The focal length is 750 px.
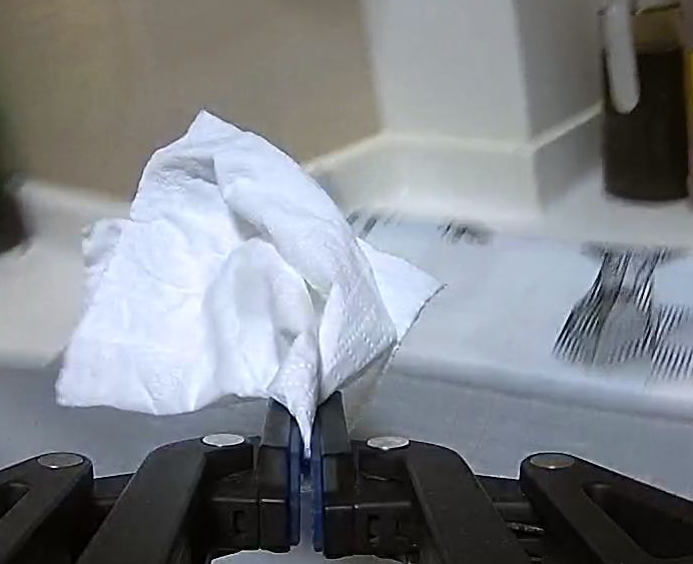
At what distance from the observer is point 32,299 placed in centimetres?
60.3

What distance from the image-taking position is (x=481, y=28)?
56.1 cm

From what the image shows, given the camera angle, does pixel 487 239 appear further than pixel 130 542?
Yes

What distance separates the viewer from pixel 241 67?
0.554 m

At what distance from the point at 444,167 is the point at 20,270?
413 millimetres

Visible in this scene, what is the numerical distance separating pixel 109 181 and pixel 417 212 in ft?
0.845

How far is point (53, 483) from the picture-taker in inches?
3.22

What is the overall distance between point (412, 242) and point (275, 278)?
39.4 cm

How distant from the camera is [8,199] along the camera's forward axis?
2.367ft

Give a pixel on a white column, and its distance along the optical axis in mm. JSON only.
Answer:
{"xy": [464, 11], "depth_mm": 564}

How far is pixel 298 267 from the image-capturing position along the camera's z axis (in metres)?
0.156

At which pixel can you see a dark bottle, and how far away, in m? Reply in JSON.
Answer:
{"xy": [640, 83], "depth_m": 0.520}

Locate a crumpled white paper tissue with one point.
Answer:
(233, 263)

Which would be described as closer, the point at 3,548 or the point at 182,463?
the point at 3,548

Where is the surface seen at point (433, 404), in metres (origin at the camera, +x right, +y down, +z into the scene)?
(0.042, 0.060, 0.362)

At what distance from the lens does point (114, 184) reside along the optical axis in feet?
1.935

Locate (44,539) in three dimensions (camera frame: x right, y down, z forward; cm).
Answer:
(-3.2, 2.8, 7.3)

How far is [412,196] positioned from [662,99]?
237 millimetres

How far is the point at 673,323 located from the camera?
372mm

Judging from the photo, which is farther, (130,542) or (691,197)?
(691,197)
